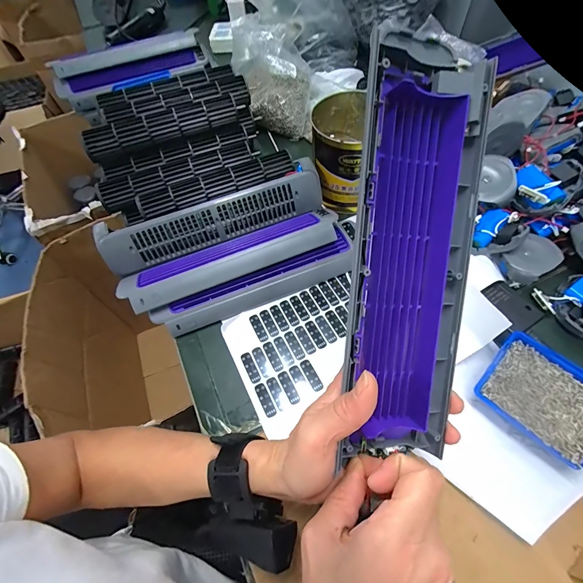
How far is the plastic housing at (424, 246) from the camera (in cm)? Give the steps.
Edges: (433, 38), (399, 448)
Actual span ≈ 27.1 cm
Span in pixels = √((433 − 399)² + (448 − 38)²) = 411 px
Focal length ≈ 320 px
Distance = focal length × actual span / span in pixels = 320 × 27.1 / 411 = 21.1 cm
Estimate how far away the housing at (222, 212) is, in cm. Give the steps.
Edges: (100, 255), (319, 182)
Actual span ≈ 31.2 cm
Span in pixels = √((319 − 100)² + (255 − 182)²) = 231 px
Distance = focal length × actual span / span in pixels = 320 × 31.2 / 231 = 43.2 cm
